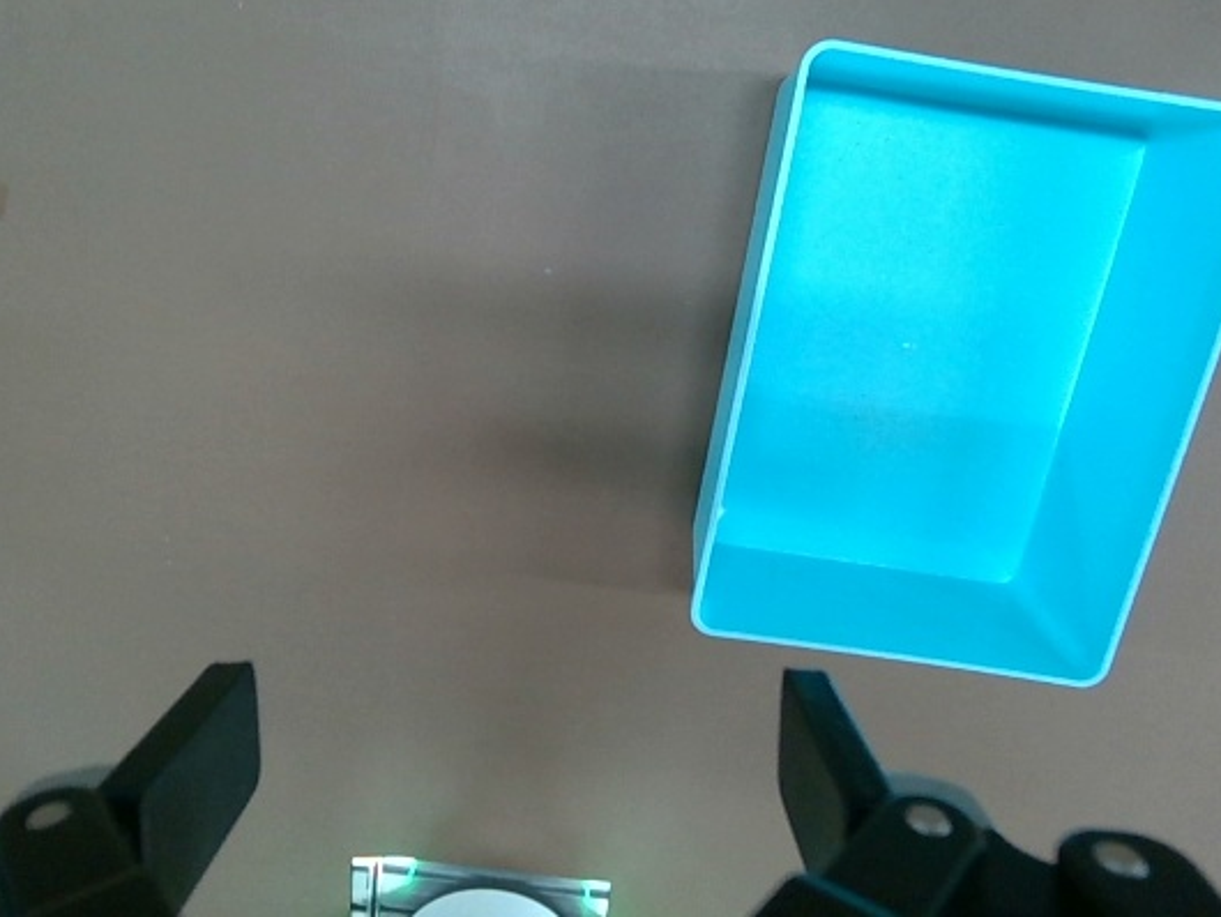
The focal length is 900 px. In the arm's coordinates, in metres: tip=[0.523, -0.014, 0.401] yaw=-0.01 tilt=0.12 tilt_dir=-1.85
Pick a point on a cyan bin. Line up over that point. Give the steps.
Cyan bin: pixel (1208, 367)
Where the gripper would land: (583, 313)
Offset right in the picture ≈ 0.319 m
Offset up in the picture ≈ -0.010 m
Picture right, in the arm's axes = (cos(yaw), sin(yaw)) = (cos(-0.01), sin(-0.01)) = (1.000, -0.010)
Picture up, in the arm's axes = (-sin(yaw), cos(yaw)) = (0.010, 1.000)
Move = offset right * picture right + offset up * picture up = 0.319 * (1.000, -0.010) + (-0.010) * (0.010, 1.000) = (0.319, -0.013) m
New position = tip + move = (0.523, -0.014) + (0.319, -0.013) = (0.842, -0.027) m
Distance to move = sqrt(0.319^2 + (-0.013)^2) = 0.319 m
Lined up to begin with (within 0.02 m)? 0.319 >= 0.02, so no
